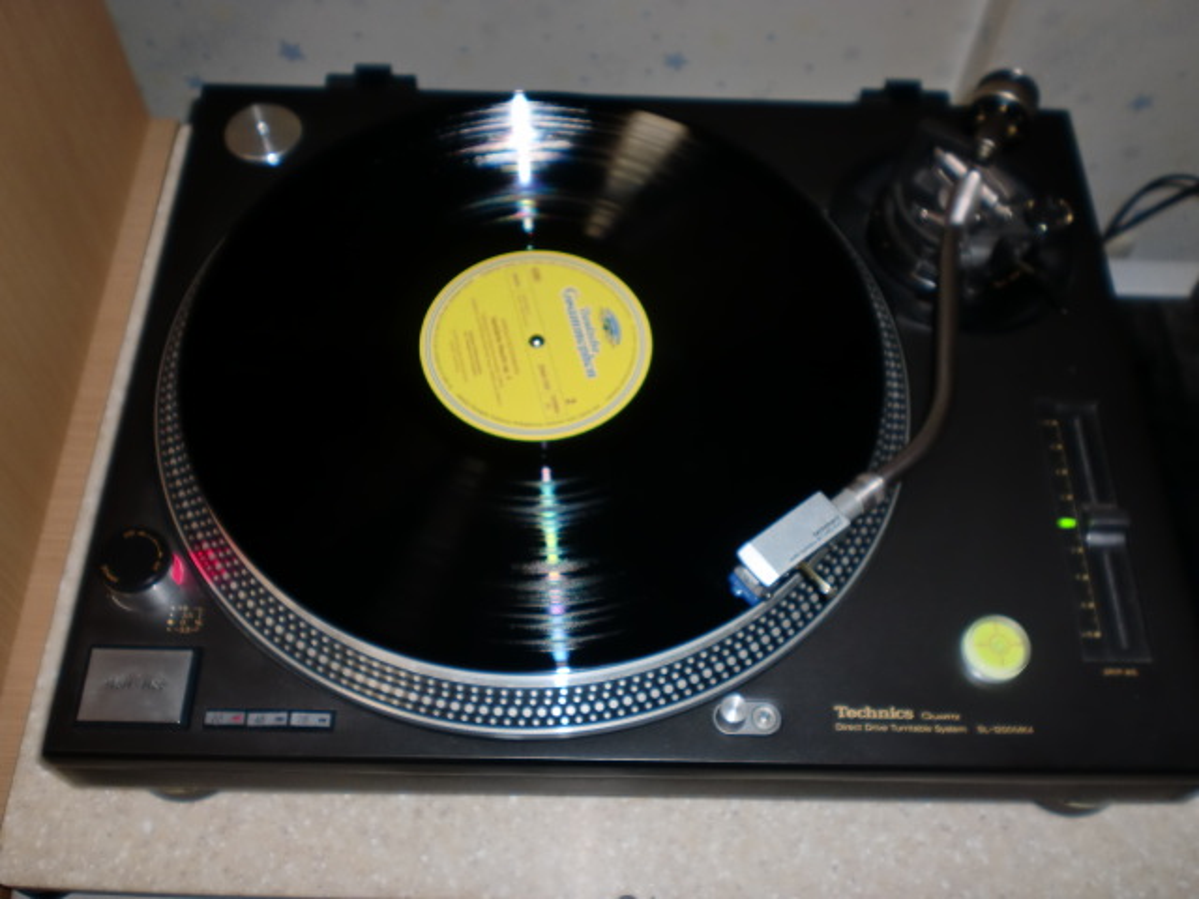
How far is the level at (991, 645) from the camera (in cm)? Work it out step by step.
Opposite edges: (959, 649), (1031, 649)
True span ≈ 2.9 cm
Span in pixels = 1031 − 959 = 72 px
Focal length ≈ 1210 px
Depth = focal length × true span ÷ span in pixels = 1210 × 2.9 ÷ 72 = 48.7 cm
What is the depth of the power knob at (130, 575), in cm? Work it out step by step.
Opposite edges: (134, 527), (134, 612)
True span ≈ 3.3 cm
Span in pixels = 612 − 527 = 85 px
Depth = focal length × true span ÷ span in pixels = 1210 × 3.3 ÷ 85 = 47.0 cm
